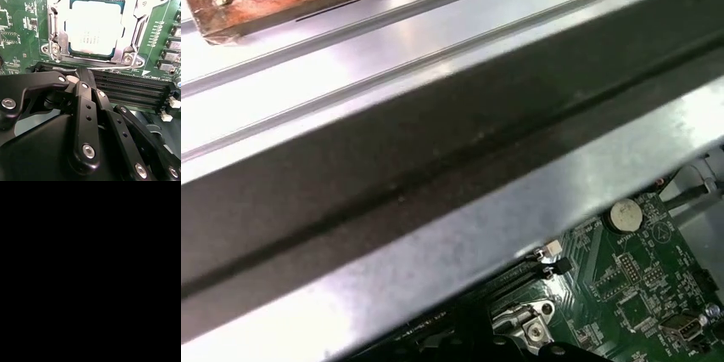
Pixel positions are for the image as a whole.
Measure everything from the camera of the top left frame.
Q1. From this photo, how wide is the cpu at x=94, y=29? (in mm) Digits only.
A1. 48

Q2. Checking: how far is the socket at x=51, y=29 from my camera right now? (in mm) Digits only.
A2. 143

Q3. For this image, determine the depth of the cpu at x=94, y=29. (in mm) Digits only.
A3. 133

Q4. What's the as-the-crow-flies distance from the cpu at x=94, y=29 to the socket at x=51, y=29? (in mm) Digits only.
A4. 40

